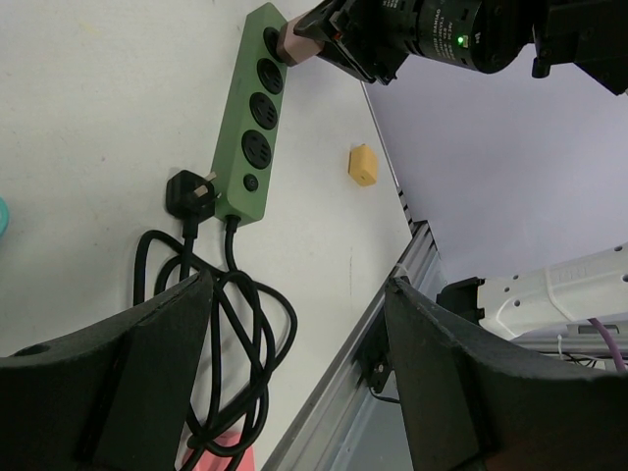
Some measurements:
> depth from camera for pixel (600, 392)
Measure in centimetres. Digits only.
4.2
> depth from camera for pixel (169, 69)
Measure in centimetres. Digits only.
32.1
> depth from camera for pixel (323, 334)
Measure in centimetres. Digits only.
43.6
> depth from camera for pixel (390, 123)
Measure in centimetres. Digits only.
72.1
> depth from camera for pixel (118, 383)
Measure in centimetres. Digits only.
8.0
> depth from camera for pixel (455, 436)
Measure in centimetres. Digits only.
7.5
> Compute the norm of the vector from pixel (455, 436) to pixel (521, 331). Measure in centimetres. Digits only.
42.6
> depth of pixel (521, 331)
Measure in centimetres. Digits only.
43.9
